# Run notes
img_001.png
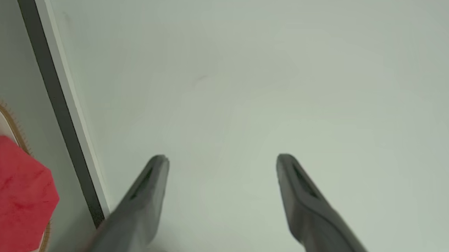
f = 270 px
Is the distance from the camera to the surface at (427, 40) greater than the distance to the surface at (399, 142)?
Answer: no
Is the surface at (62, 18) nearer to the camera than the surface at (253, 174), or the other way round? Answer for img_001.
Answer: Comparing the surface at (253, 174) with the surface at (62, 18), the nearer to the camera is the surface at (62, 18).
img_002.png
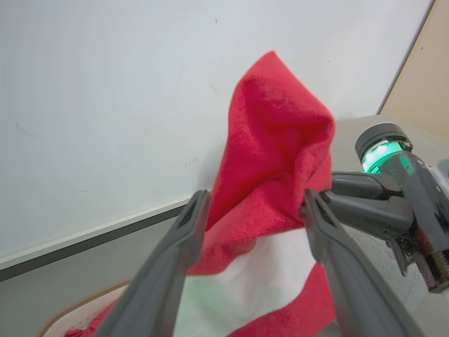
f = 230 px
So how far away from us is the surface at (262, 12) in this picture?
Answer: From the look of it, the surface at (262, 12) is 62.5 centimeters from the camera.
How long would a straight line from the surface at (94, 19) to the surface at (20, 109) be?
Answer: Measured in 3D, the distance from the surface at (94, 19) to the surface at (20, 109) is 21.0 centimeters.
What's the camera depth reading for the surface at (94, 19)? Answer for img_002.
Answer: The distance from the camera to the surface at (94, 19) comes out to 43.6 centimeters.
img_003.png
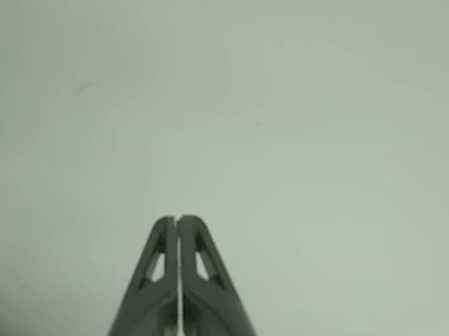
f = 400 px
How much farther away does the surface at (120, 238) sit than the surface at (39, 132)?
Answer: From the camera, the surface at (120, 238) is more distant than the surface at (39, 132) by 10.1 centimeters.
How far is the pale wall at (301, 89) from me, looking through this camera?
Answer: The range from the camera to the pale wall at (301, 89) is 56.7 centimeters.
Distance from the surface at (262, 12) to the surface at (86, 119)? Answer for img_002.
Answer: The surface at (86, 119) and the surface at (262, 12) sit about 52.1 centimeters from each other.
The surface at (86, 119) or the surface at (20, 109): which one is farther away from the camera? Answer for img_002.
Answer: Comparing the surface at (86, 119) with the surface at (20, 109), the object at greater depth is the surface at (86, 119).
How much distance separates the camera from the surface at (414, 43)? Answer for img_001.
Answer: The surface at (414, 43) has a depth from the camera of 50.7 centimeters.
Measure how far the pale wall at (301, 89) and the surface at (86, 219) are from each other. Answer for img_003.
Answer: Going straight from the pale wall at (301, 89) to the surface at (86, 219) covers 38.4 centimeters.
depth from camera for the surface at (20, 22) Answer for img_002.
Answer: The distance from the camera to the surface at (20, 22) comes out to 38.3 centimeters.
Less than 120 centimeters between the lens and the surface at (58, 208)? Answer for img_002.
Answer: yes
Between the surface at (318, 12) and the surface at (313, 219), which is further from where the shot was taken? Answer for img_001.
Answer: Measured from the camera, the farther of the surface at (313, 219) and the surface at (318, 12) is the surface at (318, 12).
